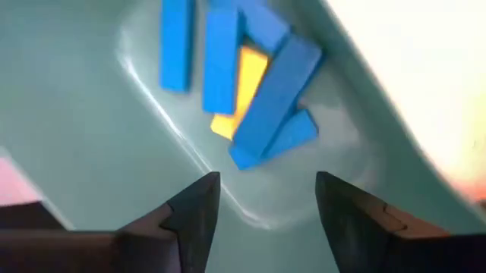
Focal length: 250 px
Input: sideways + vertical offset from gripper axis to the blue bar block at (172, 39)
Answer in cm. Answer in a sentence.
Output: The sideways and vertical offset from the gripper's axis to the blue bar block at (172, 39) is 6.8 centimeters to the left and 6.1 centimeters up.
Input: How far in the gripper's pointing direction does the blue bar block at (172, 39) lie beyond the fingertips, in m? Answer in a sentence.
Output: Along the tool axis, the blue bar block at (172, 39) sits beyond the tool tip by 0.116 meters.
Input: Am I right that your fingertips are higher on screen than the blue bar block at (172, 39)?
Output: No.
